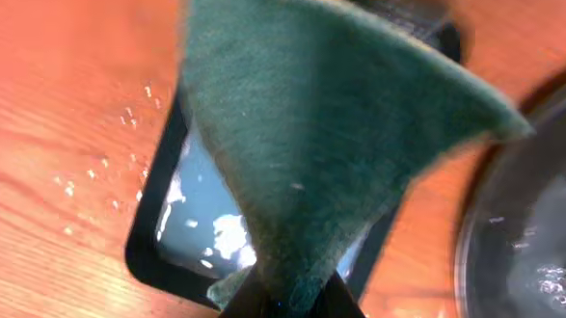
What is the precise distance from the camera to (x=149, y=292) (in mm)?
287

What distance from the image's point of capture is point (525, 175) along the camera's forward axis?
0.822 feet

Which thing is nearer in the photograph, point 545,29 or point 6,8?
point 545,29

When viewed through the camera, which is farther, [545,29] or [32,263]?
[32,263]

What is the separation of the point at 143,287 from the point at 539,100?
1.247 feet

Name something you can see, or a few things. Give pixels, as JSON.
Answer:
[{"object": "green cloth", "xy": [309, 150]}]

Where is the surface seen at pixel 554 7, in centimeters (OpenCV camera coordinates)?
(21.8, -12.2, 24.2)

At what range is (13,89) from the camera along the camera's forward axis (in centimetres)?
27.7

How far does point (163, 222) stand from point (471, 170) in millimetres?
269

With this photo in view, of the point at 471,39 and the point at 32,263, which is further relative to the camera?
the point at 32,263

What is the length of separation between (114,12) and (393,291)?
1.119 ft

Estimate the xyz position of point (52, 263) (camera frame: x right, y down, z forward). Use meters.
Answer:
(-0.211, 0.096, 0.291)

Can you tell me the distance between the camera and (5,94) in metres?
0.278

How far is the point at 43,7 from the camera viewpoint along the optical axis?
0.879 ft

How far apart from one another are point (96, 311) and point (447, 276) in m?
0.322

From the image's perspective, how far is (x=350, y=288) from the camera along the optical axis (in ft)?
0.863

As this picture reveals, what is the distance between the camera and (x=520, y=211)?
25.4cm

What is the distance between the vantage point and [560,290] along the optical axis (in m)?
0.259
